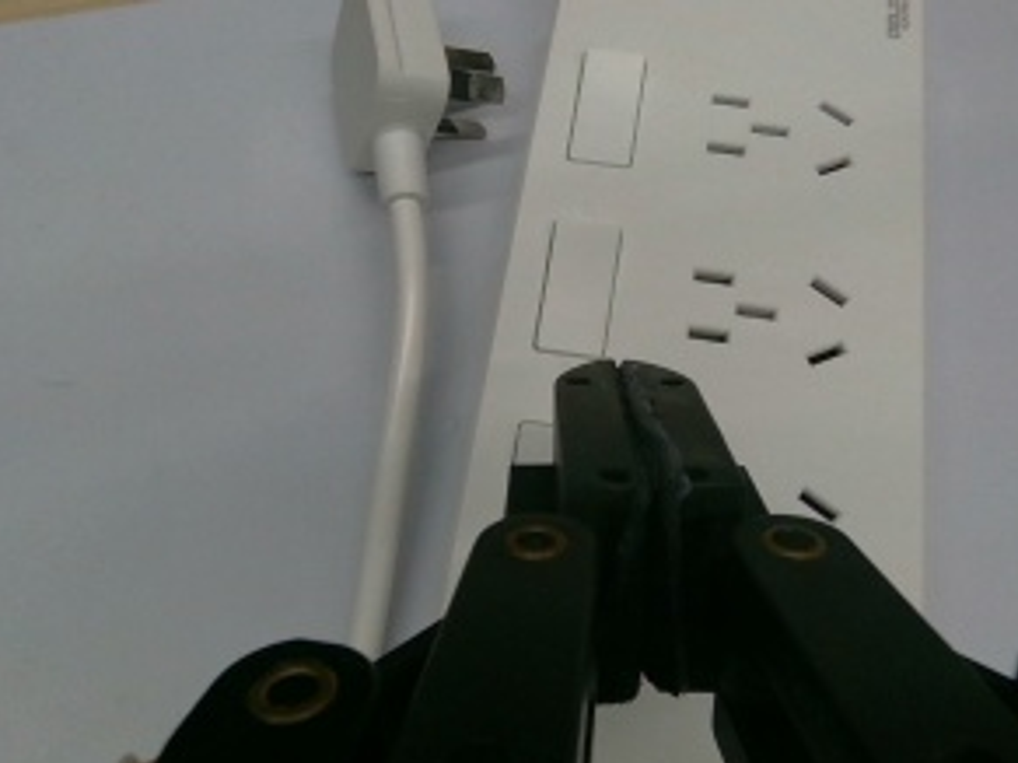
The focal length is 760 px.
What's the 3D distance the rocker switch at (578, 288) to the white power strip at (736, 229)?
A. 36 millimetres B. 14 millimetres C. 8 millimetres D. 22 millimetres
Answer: A. 36 millimetres
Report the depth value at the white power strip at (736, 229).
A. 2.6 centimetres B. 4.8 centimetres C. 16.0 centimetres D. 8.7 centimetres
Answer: C. 16.0 centimetres
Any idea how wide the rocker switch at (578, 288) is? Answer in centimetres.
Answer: 1.4 centimetres
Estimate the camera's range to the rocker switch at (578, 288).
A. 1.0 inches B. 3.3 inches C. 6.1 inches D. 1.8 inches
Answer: C. 6.1 inches
